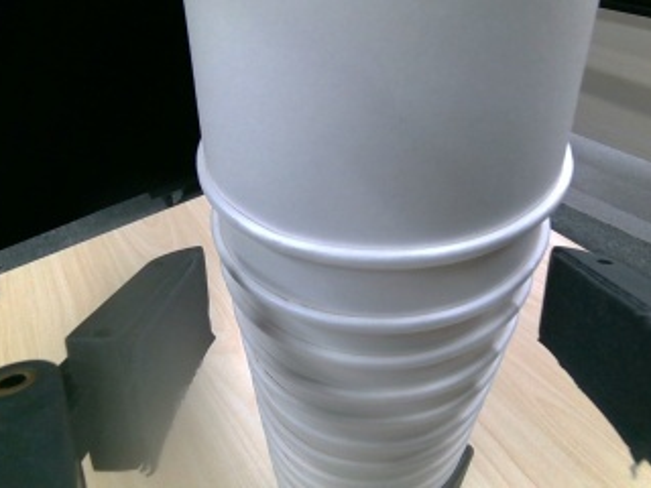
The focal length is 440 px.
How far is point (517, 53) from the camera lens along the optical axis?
0.167ft

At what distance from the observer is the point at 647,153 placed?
125.7cm

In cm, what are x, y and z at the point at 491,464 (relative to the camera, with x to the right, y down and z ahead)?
(11.4, 15.1, 29.8)

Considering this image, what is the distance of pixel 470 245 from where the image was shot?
0.064 metres

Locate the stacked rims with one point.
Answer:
(383,306)

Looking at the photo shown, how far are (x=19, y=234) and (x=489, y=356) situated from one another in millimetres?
1022

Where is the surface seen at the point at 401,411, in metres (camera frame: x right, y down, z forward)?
(0.016, 0.035, 0.090)

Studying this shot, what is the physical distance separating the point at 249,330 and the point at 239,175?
0.121 ft

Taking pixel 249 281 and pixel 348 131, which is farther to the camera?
pixel 249 281

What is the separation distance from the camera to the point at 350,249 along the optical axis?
0.064m

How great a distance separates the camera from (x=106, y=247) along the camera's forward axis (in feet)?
1.612

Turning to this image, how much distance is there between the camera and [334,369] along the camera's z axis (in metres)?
0.082

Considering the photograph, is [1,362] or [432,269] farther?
[1,362]

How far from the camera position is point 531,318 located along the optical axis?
0.386 m

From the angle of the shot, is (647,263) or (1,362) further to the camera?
(647,263)

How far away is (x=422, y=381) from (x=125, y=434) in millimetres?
53

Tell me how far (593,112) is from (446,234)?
155.8 cm

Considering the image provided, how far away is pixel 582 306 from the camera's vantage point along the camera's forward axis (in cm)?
8.5
